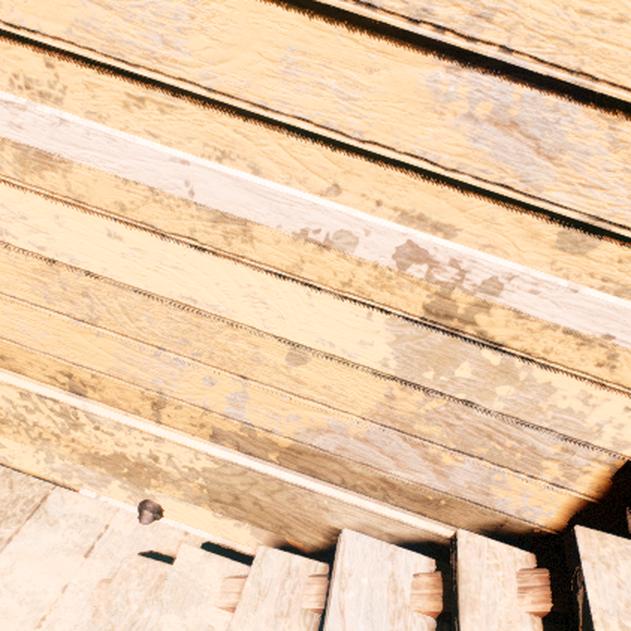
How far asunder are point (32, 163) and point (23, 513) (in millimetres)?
1558

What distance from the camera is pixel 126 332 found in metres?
1.54

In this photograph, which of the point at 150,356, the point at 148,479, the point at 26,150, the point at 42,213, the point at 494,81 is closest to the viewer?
the point at 494,81

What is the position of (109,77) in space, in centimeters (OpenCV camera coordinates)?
(-45, -51, 113)

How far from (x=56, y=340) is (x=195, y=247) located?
72 cm

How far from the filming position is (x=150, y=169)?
120 centimetres

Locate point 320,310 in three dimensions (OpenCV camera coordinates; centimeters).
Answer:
(2, -1, 131)

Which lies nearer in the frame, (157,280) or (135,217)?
(135,217)

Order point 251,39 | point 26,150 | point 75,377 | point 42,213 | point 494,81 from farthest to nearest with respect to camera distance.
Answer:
1. point 75,377
2. point 42,213
3. point 26,150
4. point 251,39
5. point 494,81

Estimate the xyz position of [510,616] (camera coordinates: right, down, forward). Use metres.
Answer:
(0.46, 0.71, 1.04)

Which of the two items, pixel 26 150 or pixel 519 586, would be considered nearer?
pixel 519 586

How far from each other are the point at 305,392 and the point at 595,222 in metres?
0.89

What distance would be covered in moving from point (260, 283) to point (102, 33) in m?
0.62

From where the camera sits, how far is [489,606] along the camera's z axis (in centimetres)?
105

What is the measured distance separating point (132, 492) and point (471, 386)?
1642 mm

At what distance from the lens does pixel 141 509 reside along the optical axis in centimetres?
212

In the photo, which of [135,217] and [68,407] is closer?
[135,217]

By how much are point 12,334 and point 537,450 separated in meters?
1.78

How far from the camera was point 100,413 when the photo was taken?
1.83 metres

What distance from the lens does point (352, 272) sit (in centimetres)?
122

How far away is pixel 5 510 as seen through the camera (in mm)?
2029

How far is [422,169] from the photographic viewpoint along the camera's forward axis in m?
1.04

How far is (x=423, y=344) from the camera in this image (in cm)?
129
